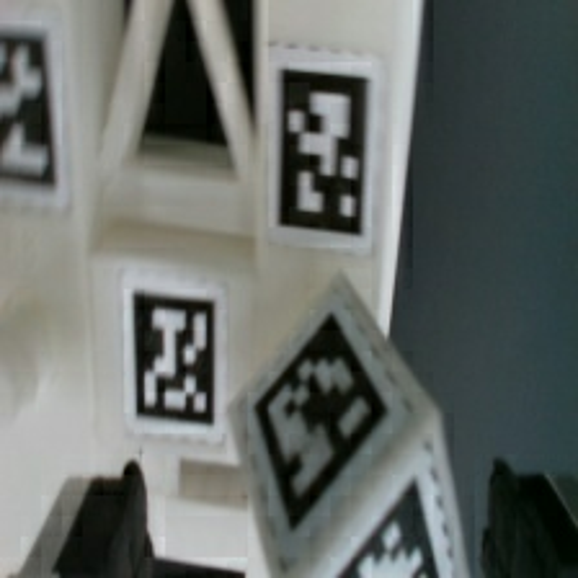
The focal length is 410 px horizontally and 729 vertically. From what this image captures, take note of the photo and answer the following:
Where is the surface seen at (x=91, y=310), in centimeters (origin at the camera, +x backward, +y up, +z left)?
(-10.2, -0.4, 5.0)

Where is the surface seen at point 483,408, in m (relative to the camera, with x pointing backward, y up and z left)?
(-0.218, -0.037, -0.102)

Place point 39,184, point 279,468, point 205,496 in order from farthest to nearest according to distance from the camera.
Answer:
point 205,496 → point 39,184 → point 279,468

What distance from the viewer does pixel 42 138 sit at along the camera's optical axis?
3.71 inches

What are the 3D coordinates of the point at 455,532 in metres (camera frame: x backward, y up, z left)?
(-0.076, -0.026, -0.030)

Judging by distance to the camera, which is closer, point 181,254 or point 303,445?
point 303,445

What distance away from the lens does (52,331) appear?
0.10 m

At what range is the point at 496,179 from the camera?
194 mm

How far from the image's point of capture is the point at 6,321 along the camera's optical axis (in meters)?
0.10

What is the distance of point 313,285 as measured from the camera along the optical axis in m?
0.10

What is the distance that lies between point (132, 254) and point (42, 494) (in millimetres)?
49

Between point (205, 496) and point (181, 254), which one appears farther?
point (205, 496)

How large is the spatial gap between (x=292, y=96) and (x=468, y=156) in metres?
0.13

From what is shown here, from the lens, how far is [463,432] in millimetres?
221

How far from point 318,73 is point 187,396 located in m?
0.06

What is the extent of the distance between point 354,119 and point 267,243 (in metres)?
0.03

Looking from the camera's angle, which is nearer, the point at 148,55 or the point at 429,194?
the point at 148,55

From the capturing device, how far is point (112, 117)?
0.10m

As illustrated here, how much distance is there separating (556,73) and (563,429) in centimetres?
10.8

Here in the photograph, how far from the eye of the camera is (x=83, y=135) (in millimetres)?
97

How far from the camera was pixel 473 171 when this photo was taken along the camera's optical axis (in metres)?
0.19

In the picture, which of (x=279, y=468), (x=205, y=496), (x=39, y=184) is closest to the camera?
(x=279, y=468)
